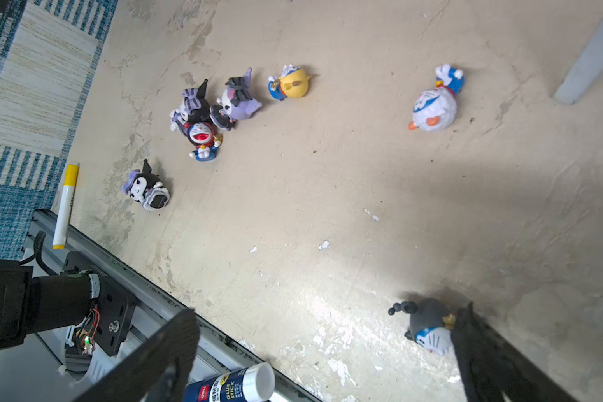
For the white-faced blue-hatted figurine @ (435, 108) versus the small dark-hatted toy @ (142, 188), the deeper object is the small dark-hatted toy.
The longest measurement of the small dark-hatted toy @ (142, 188) is around 6.0 centimeters.
